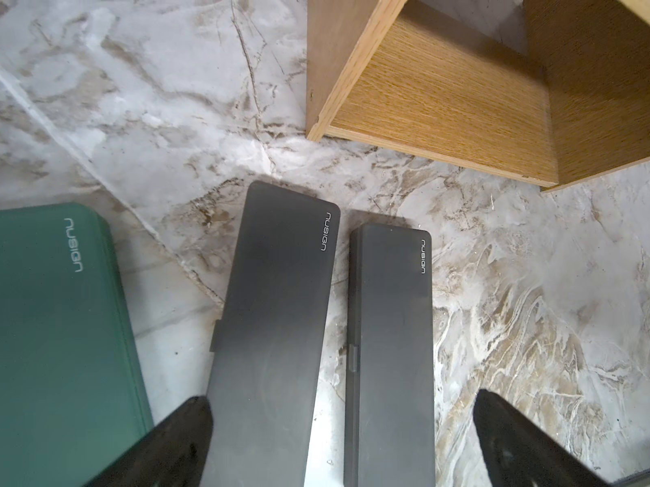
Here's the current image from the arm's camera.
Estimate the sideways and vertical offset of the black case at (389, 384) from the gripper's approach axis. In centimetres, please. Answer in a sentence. To center the black case at (389, 384) on the tool axis, the gripper moves 3.5 centimetres right and 8.7 centimetres down.
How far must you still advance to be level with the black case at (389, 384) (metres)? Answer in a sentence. Moving straight along its axis, the tool tip reaches the level of the black case at (389, 384) after 0.080 metres.
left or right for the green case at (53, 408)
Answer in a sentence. The green case at (53, 408) is positioned to the gripper's left.
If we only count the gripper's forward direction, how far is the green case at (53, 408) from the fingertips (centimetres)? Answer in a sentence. Measured along the approach axis, the fingertips are short of the green case at (53, 408) by 2.5 centimetres.
